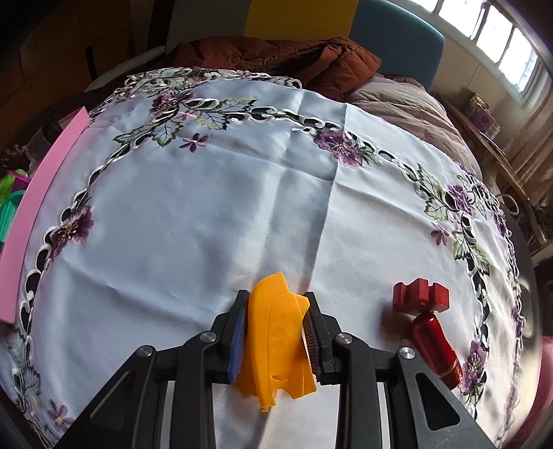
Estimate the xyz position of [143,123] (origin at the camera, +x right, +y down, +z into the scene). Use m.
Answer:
(-0.161, -0.144, 0.192)

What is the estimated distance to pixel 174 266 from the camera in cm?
12.2

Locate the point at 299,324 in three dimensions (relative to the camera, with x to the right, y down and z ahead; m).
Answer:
(0.012, 0.040, 0.096)

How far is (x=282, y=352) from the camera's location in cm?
9.0

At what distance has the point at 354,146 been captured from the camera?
0.701ft

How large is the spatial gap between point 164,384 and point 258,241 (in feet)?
0.336

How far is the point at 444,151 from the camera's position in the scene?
31.7 cm

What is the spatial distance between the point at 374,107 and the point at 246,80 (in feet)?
0.928

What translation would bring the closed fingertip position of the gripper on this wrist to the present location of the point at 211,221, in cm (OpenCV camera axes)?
(-4.5, -5.0, 1.2)

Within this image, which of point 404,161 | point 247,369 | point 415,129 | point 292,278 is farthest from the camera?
point 415,129

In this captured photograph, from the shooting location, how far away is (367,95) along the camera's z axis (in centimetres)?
38.4

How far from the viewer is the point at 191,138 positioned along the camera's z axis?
177 mm

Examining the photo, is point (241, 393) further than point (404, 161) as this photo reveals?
No

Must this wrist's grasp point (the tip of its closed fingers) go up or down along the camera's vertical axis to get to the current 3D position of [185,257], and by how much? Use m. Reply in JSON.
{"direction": "up", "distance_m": 0.027}

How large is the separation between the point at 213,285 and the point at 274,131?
165 millimetres

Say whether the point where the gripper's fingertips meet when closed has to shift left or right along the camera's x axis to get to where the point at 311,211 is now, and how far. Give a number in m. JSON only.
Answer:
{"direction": "right", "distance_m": 0.027}

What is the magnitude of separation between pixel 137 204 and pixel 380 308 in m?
0.195

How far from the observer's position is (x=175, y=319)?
10.8 centimetres

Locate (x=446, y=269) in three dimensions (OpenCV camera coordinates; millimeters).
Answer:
(169, 28, 158)

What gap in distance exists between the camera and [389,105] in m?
0.352

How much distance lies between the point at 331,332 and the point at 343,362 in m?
0.016

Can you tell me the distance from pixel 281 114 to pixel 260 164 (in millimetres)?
99

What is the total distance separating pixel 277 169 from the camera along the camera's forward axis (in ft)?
0.573

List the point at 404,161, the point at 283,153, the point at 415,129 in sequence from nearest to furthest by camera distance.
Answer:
the point at 283,153 < the point at 404,161 < the point at 415,129

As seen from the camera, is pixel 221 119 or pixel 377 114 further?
pixel 377 114

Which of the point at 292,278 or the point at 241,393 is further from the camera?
the point at 292,278

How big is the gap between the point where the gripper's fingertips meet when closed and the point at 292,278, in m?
0.017
